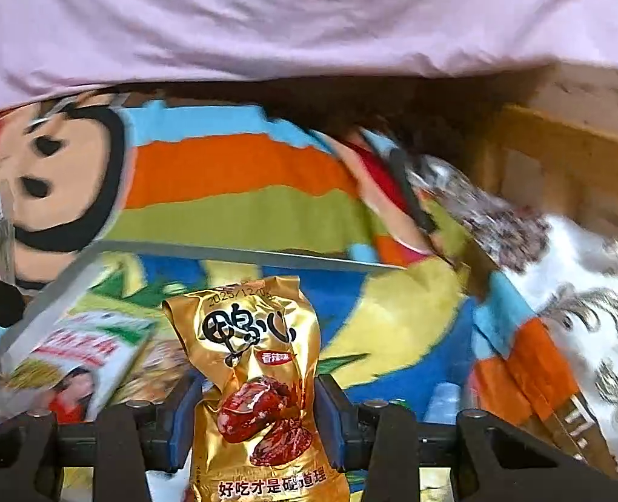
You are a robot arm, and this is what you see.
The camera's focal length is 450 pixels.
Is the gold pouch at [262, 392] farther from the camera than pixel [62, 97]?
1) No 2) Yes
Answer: 1) No
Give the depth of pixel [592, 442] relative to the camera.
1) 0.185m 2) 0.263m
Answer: 1) 0.185m
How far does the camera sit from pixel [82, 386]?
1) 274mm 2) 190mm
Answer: 1) 274mm
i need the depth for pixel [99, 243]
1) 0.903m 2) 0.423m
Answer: 2) 0.423m
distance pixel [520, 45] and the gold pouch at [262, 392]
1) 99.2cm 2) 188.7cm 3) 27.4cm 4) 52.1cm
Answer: 4) 52.1cm
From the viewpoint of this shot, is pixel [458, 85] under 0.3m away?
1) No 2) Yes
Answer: 1) No
